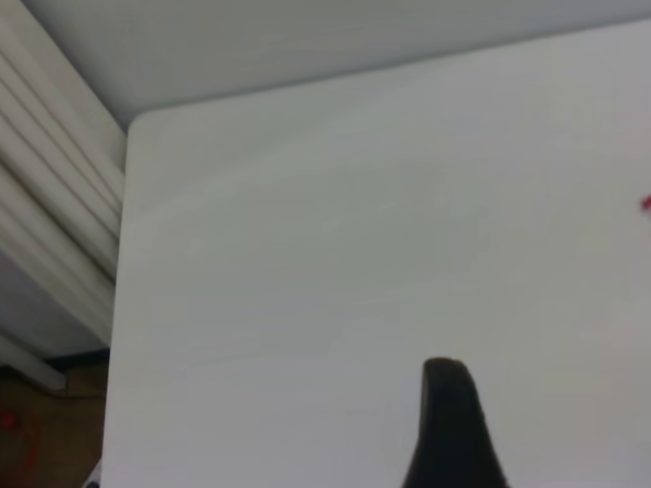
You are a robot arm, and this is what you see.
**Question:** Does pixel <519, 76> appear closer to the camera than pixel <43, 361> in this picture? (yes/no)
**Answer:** yes

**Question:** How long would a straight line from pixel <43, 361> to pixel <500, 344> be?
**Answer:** approximately 55.0 in

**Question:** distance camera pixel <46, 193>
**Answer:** approximately 29.2 in

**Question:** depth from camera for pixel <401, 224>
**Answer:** approximately 27.5 in

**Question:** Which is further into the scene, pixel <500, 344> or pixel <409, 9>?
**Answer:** pixel <409, 9>

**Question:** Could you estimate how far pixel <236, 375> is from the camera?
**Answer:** approximately 25.6 in

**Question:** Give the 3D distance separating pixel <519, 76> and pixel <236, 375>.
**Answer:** approximately 17.8 in

